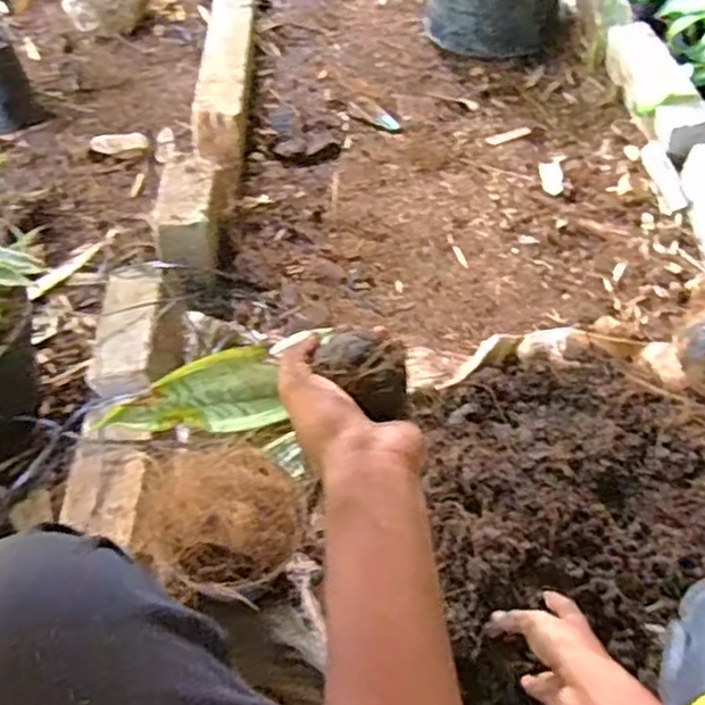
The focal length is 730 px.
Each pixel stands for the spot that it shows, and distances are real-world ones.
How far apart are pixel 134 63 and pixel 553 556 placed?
1.352 m

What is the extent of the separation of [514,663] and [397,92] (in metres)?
1.141

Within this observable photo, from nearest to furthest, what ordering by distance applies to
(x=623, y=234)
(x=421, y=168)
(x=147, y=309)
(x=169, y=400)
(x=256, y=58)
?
(x=169, y=400) → (x=147, y=309) → (x=623, y=234) → (x=421, y=168) → (x=256, y=58)

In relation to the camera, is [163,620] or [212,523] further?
[212,523]

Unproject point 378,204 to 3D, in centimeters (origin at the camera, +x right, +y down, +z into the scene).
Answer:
(4.7, -26.6, 127.8)

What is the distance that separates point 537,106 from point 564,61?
0.579ft

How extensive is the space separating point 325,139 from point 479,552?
88.8cm

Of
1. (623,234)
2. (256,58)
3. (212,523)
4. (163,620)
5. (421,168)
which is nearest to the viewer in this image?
(163,620)

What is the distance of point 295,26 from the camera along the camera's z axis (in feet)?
5.428

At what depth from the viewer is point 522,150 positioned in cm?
138.3

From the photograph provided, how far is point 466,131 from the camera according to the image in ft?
4.683

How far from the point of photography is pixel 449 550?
2.519 ft

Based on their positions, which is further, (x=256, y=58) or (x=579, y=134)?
(x=256, y=58)

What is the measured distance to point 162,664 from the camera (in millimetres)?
329

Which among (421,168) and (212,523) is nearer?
(212,523)

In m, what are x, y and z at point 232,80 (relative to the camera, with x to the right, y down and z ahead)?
(-0.207, -0.472, 1.229)

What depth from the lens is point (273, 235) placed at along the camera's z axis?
1.197 m

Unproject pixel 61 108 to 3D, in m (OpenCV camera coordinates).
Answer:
(-0.587, -0.496, 1.465)

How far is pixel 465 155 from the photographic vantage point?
138.5 cm

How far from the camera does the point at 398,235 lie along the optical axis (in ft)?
4.033

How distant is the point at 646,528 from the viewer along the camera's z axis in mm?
856

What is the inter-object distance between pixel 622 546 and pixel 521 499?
0.130 metres

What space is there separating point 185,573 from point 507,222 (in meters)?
0.808
